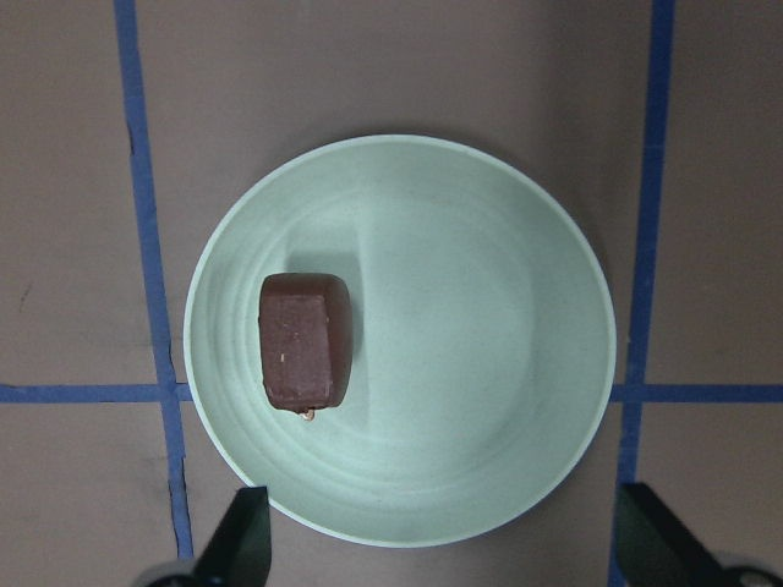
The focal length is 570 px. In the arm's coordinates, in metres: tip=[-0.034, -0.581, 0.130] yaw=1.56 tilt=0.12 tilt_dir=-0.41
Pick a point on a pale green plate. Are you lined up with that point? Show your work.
Pale green plate: at (477, 396)
Spot straight below the gripper: (431, 355)
Gap right in the image: about 0.024 m
Gap up in the image: about -0.022 m
Image right, in the arm's axes = (cos(yaw), sin(yaw)) = (cos(1.56), sin(1.56)) = (0.011, 1.000)
Image up, in the arm's axes = (-sin(yaw), cos(yaw)) = (-1.000, 0.011)
Move = gap right * image right + gap up * image up = 0.024 * (0.011, 1.000) + (-0.022) * (-1.000, 0.011) = (0.022, 0.024) m
Goal = tip + move = (-0.034, -0.581) + (0.022, 0.024) = (-0.012, -0.557) m
Length of the move = sqrt(0.022^2 + 0.024^2) = 0.033 m
Lined up (within 0.02 m)? 0.033 >= 0.02, so no
